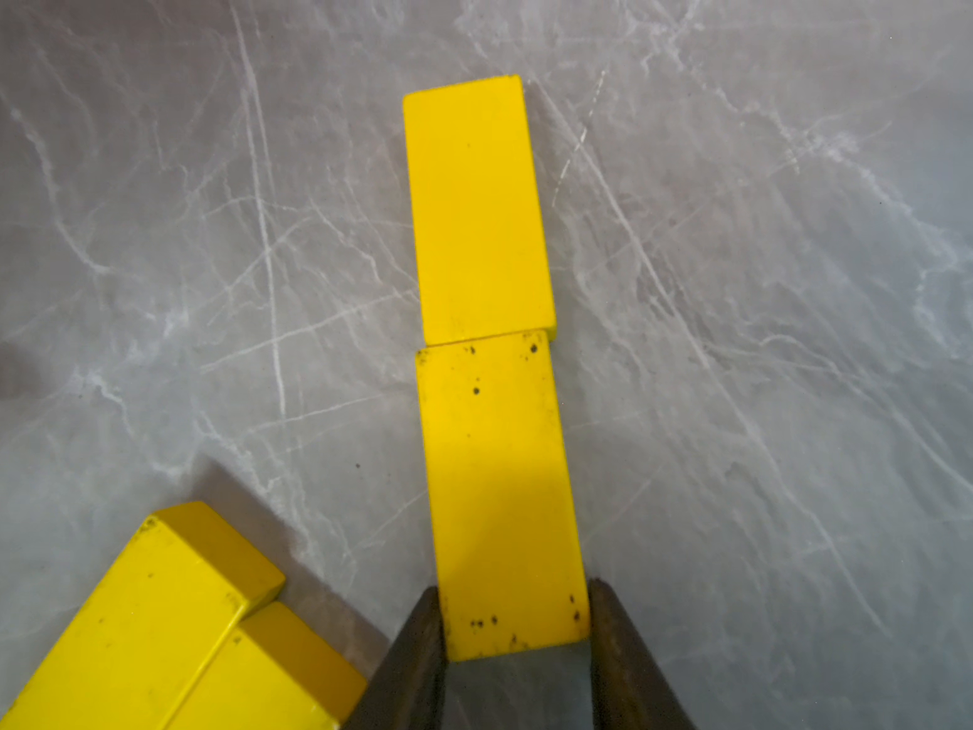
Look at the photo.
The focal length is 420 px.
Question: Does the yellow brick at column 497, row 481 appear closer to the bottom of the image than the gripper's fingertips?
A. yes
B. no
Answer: B

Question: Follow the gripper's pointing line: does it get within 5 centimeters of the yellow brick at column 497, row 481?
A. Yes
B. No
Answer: A

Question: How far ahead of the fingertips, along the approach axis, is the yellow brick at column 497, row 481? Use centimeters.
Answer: 1.0 centimeters

